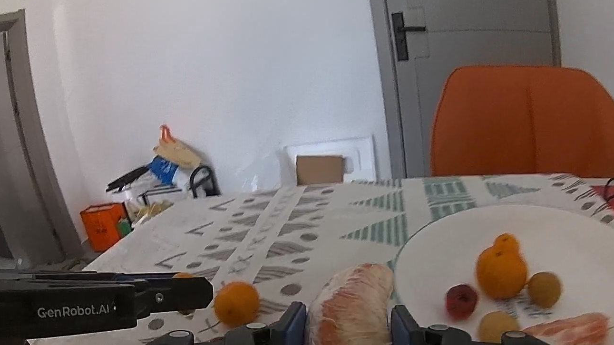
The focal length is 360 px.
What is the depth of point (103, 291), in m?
0.12
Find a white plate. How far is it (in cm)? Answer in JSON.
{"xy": [606, 273], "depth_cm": 22.8}
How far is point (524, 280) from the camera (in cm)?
23.7
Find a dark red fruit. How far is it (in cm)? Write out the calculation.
Position in the image: (460, 299)
Endpoints: (461, 284), (461, 319)
Apparent size = 319 - 284 = 35 px
Actual size: about 2.4 cm
Distance from the camera = focal length * actual size / apparent size = 360 * 2.4 / 35 = 24.7 cm
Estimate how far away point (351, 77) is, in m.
1.58
